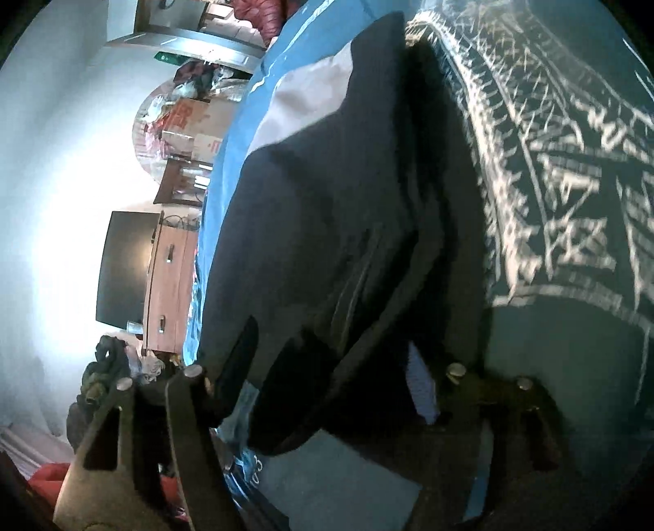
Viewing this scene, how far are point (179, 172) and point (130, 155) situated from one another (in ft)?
1.477

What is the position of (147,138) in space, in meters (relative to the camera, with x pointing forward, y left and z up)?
(1.229, 1.165, 0.818)

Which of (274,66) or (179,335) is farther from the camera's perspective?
(179,335)

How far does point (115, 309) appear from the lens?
4.029 ft

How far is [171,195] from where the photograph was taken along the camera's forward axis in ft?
4.752

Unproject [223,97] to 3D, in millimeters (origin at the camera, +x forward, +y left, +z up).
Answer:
(1365, 678, 1122)

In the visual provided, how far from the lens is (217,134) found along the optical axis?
132.9 centimetres

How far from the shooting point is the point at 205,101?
1307 mm

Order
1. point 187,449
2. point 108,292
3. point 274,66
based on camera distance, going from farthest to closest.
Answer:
point 108,292, point 274,66, point 187,449

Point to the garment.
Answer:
[327, 196]

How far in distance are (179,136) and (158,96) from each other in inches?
18.11

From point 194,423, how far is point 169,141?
1724mm

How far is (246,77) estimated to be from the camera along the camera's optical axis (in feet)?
4.635

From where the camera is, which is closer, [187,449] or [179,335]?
[187,449]

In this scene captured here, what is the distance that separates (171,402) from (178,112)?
176.7 centimetres

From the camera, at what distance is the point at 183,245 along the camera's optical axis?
1301 mm

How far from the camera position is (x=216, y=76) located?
1.331 meters

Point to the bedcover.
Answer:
(564, 163)

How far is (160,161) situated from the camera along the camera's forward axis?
136.1 centimetres
